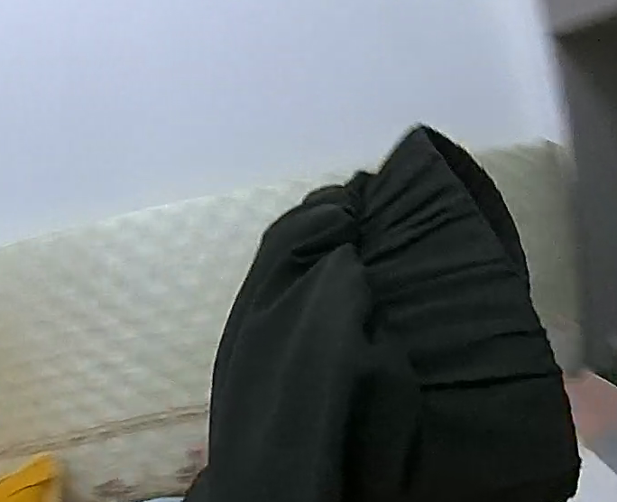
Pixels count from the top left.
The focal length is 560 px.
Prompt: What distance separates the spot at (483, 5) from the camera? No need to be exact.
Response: Roughly 42 inches.

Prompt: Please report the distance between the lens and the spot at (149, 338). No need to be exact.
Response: Roughly 37 inches.

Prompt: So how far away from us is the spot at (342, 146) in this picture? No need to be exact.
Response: Roughly 41 inches.

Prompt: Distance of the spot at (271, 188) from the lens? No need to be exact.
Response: Roughly 38 inches.

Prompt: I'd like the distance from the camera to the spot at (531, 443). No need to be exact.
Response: Roughly 3 inches.

